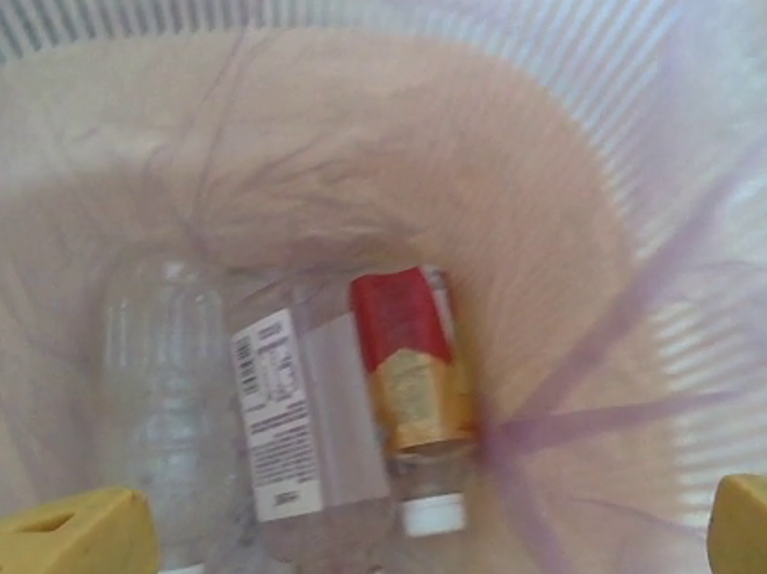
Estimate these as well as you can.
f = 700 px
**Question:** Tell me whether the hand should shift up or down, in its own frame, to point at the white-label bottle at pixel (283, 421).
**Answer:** Down.

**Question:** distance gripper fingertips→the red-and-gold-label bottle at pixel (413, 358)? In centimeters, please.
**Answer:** Approximately 25.2 cm.

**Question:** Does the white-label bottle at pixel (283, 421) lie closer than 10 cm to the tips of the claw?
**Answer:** no

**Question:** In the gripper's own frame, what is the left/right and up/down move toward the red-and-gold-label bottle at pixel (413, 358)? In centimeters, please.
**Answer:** 0.6 cm to the left; 12.5 cm down.

